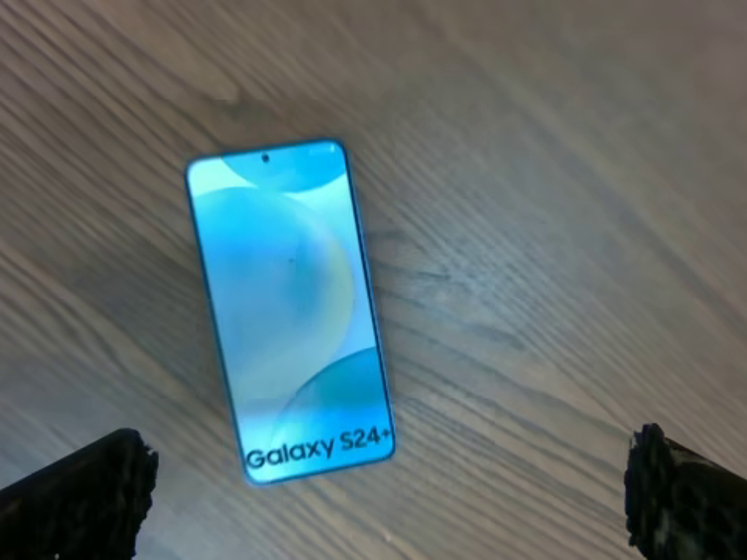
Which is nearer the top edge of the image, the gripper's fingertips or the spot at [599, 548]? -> The gripper's fingertips.
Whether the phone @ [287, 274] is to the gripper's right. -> nope
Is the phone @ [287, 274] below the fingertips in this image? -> Nope.
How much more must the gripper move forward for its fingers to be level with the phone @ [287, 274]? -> Approx. 6 inches.
